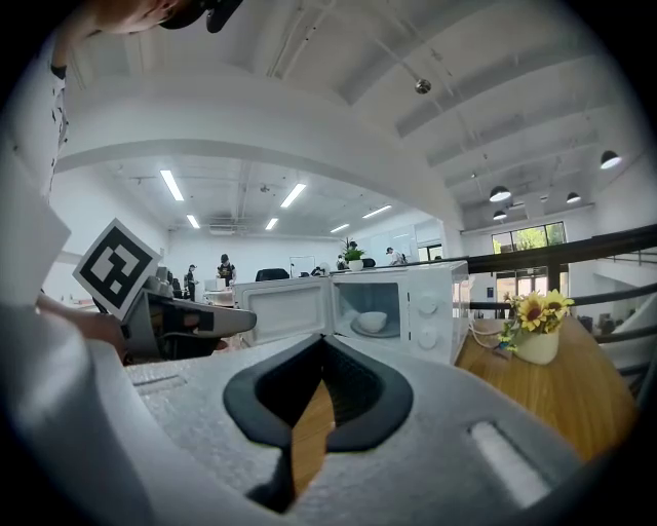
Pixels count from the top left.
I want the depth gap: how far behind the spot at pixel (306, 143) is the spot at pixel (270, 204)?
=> About 3.01m
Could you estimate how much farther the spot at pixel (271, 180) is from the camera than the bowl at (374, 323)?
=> About 2.92m
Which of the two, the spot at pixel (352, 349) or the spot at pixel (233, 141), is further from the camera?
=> The spot at pixel (233, 141)
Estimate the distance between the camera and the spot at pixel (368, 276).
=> About 0.46m
